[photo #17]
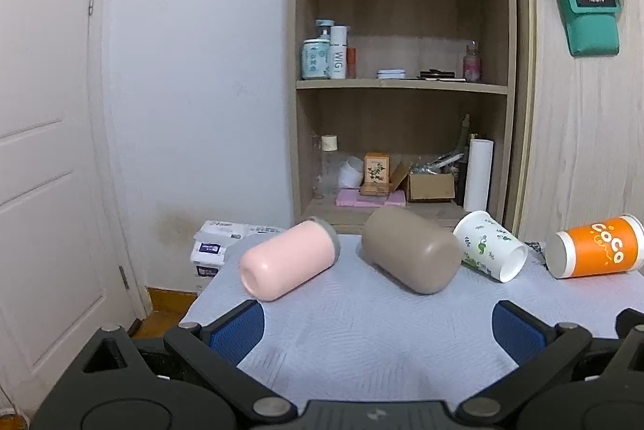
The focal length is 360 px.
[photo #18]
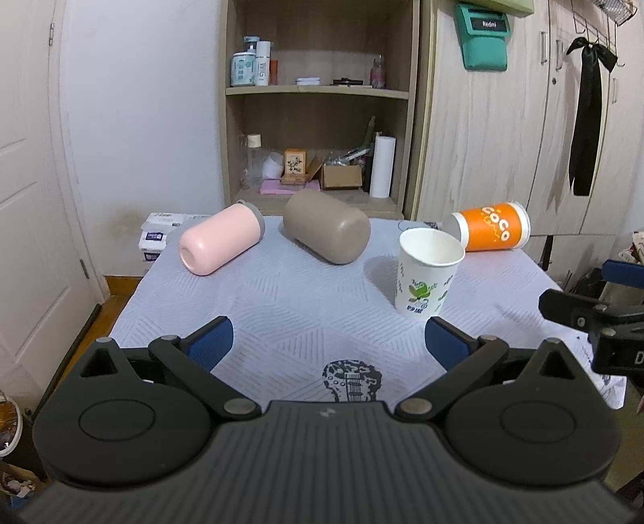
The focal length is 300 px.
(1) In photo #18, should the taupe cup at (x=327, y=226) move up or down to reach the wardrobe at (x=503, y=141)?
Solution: Up.
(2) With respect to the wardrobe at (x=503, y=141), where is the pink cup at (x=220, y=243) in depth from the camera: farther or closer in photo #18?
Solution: Closer.
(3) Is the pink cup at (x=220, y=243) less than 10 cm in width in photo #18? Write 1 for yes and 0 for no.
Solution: 1
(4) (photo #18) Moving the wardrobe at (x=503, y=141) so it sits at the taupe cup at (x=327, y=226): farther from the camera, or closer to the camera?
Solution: Closer.
